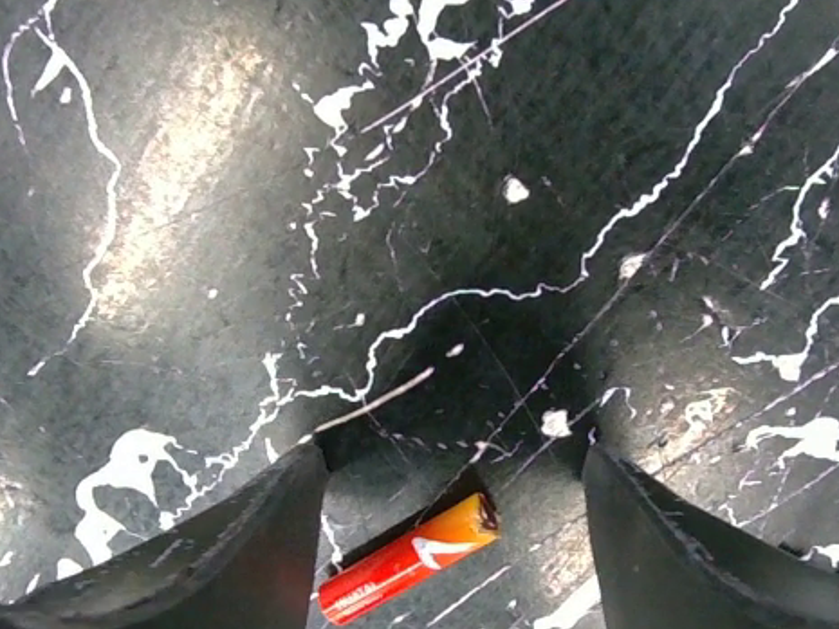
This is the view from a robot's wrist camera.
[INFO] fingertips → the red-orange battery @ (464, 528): 0.6 inches
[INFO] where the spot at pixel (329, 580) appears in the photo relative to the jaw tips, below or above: below
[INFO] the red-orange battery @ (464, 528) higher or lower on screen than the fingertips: lower
